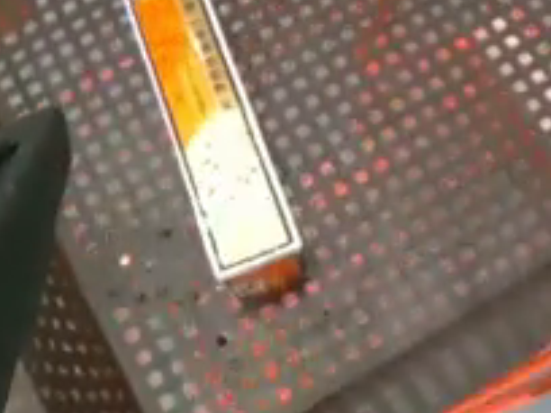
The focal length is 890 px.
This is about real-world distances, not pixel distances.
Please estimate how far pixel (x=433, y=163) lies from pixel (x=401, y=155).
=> 15 mm
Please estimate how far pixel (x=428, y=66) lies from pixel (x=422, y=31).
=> 19 mm
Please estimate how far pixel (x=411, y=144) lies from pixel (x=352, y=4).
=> 80 mm
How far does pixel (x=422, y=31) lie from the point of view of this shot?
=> 422 mm
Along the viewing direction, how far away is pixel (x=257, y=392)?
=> 379 mm
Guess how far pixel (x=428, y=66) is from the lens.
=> 416 mm
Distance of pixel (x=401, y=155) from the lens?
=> 405 mm
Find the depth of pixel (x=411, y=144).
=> 405 mm
